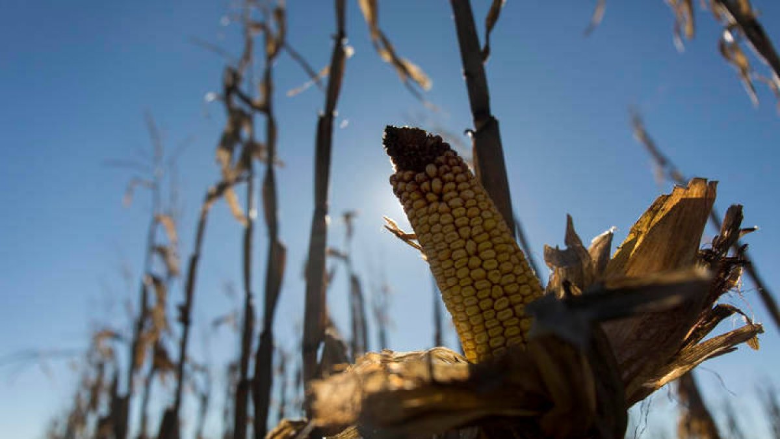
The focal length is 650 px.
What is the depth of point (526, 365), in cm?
30.0
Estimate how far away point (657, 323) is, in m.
0.335
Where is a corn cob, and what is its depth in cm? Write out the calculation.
Position in the image: (463, 243)
Endpoints: (406, 128), (511, 344)
Span in the image = √((511 − 406)² + (344 − 128)²) = 240 px
True span ≈ 13.5 cm
Distance = focal length × true span ÷ span in the image = 650 × 13.5 ÷ 240 = 36.6 cm
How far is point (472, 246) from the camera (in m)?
0.363
